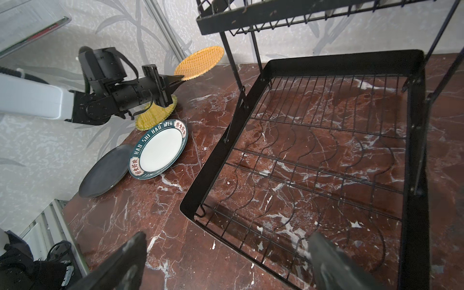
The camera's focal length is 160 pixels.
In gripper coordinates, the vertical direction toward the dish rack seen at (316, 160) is down.
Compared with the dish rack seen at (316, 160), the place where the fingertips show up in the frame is lower.
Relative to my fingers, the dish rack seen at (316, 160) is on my right.
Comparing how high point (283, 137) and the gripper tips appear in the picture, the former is higher.
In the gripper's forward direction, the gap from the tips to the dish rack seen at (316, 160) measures 20.6 centimetres.
